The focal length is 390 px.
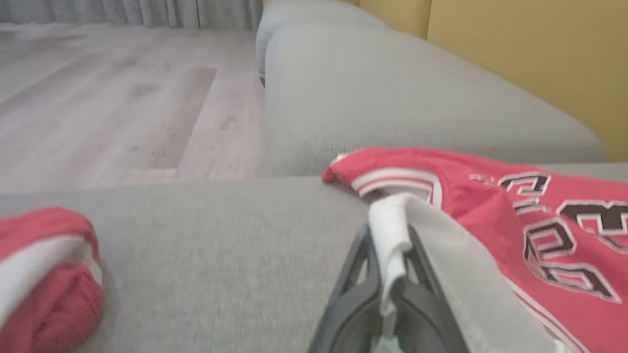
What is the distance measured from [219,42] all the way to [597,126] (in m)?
2.648

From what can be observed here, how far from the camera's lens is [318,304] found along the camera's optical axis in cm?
20.9

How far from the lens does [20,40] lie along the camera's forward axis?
2620mm

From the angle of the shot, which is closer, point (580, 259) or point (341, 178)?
point (580, 259)

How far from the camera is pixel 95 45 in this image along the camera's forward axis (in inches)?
101.69

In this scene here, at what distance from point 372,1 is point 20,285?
7.653ft

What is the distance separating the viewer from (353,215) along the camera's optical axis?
0.295 m

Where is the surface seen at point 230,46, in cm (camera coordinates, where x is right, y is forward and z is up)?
(-53.9, 276.1, 86.2)

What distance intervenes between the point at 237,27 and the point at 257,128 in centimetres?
223.1

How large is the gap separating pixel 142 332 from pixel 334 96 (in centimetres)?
50.9

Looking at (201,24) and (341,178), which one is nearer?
(341,178)

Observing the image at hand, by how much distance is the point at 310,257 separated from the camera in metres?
0.246

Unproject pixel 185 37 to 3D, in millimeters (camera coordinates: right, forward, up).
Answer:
(-880, 2958, 968)

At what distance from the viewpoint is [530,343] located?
112mm

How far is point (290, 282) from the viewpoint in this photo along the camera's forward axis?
0.226 m

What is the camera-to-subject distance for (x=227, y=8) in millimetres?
3331

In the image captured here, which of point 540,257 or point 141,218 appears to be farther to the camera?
point 141,218

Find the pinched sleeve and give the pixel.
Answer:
(479, 313)
